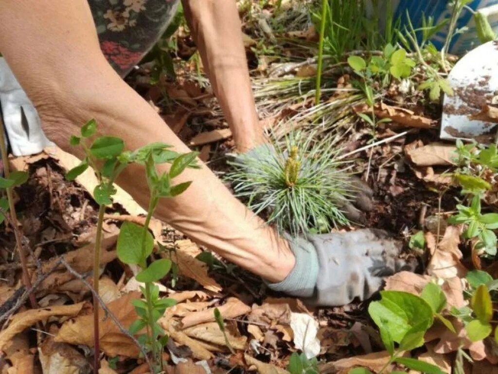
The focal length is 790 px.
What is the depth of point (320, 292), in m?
1.106
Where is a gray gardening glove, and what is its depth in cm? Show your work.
Pixel: (341, 267)
Endpoints: (268, 285), (399, 252)
Size in pixels = sqrt((399 - 268)^2 + (285 - 252)^2) = 135 px
True size: about 19.4 cm
Distance from the camera = focal length * true size / size in pixels = 790 * 19.4 / 135 = 113.5 cm
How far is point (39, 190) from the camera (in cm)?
125.2
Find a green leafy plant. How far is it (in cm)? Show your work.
Pixel: (99, 193)
Endpoints: (96, 121), (97, 368)
Size in pixels = sqrt((97 - 96)^2 + (368 - 121)^2) = 247 px
True size: about 25.3 cm
Distance from the camera = focal length * true size / size in pixels = 790 * 25.3 / 247 = 80.9 cm
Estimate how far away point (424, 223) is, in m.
1.161
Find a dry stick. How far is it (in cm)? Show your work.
Pixel: (376, 143)
Endpoints: (337, 158), (413, 129)
Size in pixels = sqrt((413 - 337)^2 + (158 - 129)^2) = 81 px
True size: about 13.1 cm
Distance from the camera = focal length * true size / size in pixels = 790 * 13.1 / 81 = 127.8 cm
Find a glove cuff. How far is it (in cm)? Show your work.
Pixel: (300, 271)
Endpoints: (293, 295), (308, 241)
Size in pixels = sqrt((308 - 293)^2 + (295 - 241)^2) = 56 px
True size: about 8.0 cm
Distance from the camera = focal length * true size / size in pixels = 790 * 8.0 / 56 = 112.9 cm
